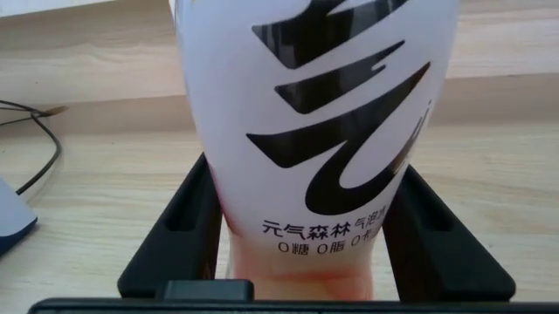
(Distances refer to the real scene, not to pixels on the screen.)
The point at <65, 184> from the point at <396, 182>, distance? 0.365 m
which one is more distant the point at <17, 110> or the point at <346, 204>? the point at <17, 110>
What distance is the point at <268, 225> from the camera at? 0.080 m
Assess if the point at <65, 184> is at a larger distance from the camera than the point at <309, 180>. yes
